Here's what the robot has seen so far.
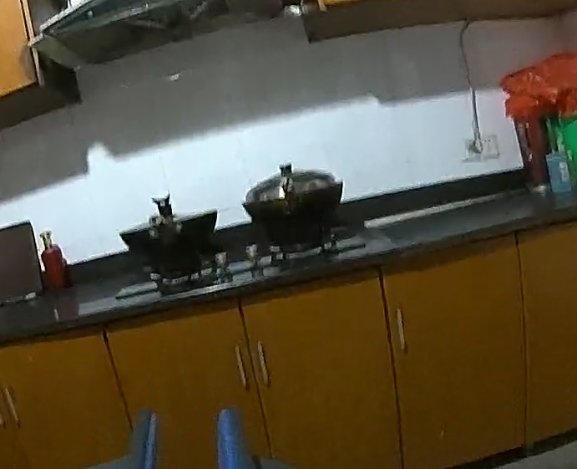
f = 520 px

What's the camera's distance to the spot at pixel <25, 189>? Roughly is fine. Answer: ~1.8 meters.
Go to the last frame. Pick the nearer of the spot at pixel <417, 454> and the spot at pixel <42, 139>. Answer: The spot at pixel <417, 454>.
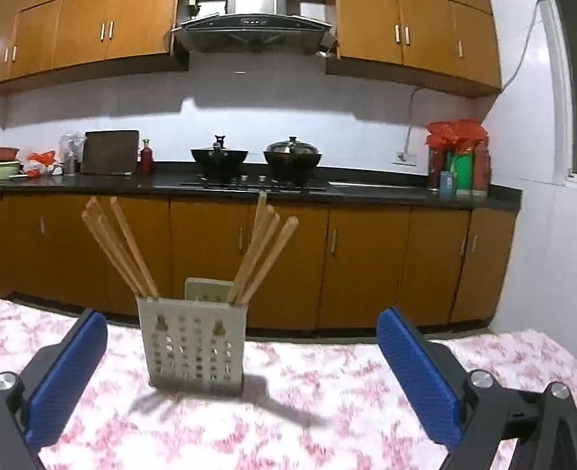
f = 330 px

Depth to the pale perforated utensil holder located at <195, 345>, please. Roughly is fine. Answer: ~0.4 meters.
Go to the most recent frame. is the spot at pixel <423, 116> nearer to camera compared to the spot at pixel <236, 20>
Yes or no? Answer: No.
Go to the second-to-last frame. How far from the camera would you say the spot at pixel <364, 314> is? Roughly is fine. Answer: ~1.3 meters.
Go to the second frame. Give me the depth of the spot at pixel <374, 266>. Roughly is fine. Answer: ~1.6 meters.
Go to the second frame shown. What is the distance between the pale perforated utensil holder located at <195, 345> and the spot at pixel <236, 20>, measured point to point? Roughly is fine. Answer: ~1.6 meters.
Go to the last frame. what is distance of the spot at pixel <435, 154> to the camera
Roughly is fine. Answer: ~2.0 meters.
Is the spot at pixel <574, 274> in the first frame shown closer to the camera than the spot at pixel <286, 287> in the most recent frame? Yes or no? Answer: Yes.
